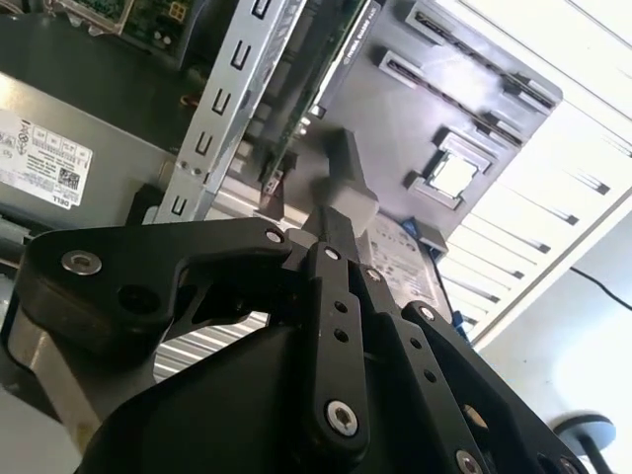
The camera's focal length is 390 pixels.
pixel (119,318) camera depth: 6.4 cm
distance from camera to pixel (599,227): 40.1 cm
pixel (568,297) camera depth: 121.9 cm
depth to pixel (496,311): 46.3 cm
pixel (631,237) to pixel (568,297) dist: 55.3 cm
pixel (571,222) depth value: 40.0 cm
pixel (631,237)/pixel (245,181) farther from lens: pixel (631,237)
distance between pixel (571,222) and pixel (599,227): 3.2 cm
